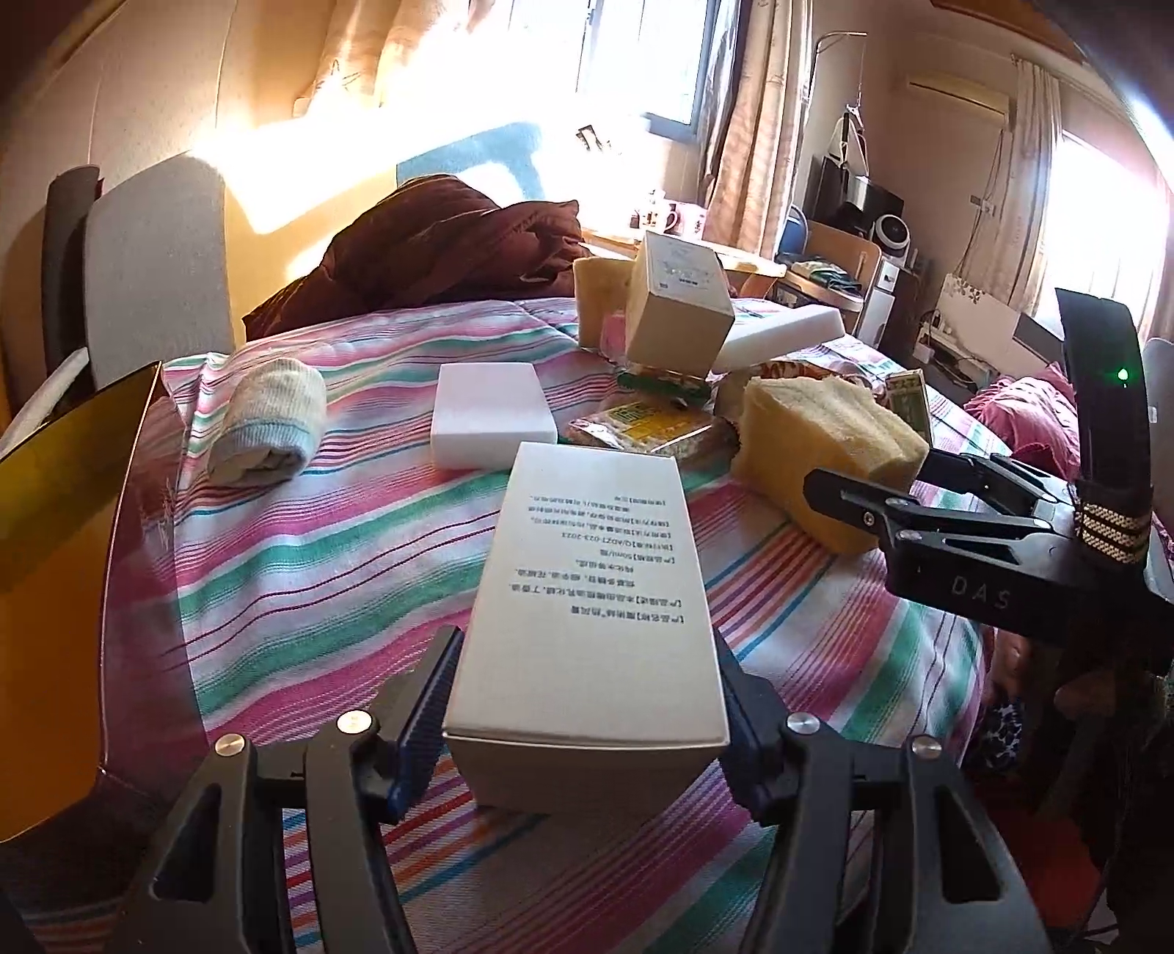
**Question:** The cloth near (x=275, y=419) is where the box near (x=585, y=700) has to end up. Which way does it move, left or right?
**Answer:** left

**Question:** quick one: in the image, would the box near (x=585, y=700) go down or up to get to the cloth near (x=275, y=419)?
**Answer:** up

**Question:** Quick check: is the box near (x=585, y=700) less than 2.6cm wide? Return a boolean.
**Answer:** false

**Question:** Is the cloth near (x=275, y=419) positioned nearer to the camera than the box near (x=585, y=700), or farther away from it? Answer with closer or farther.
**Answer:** farther

